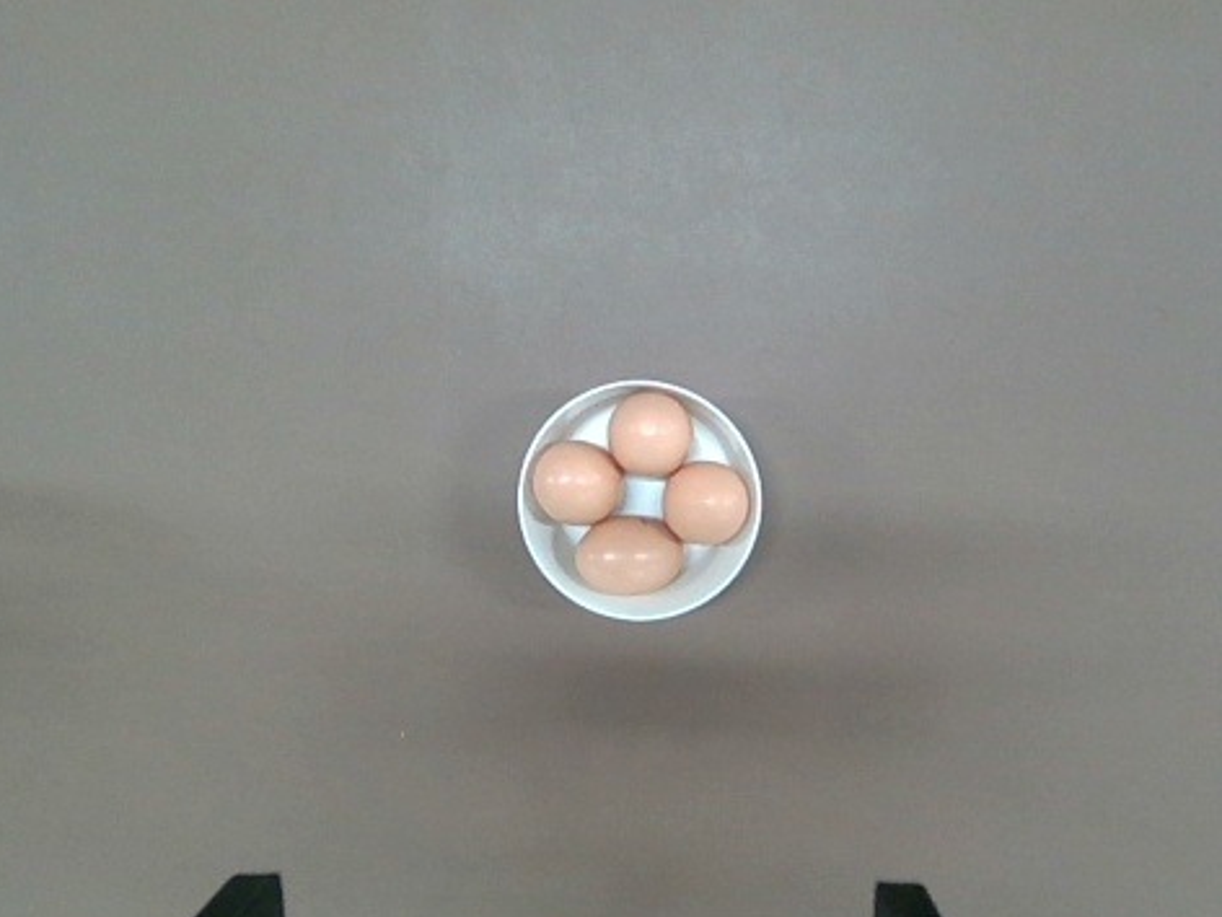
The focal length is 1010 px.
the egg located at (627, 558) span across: 5.3 cm.
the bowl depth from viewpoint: 50.6 cm.
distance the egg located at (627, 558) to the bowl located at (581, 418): 7.5 cm.
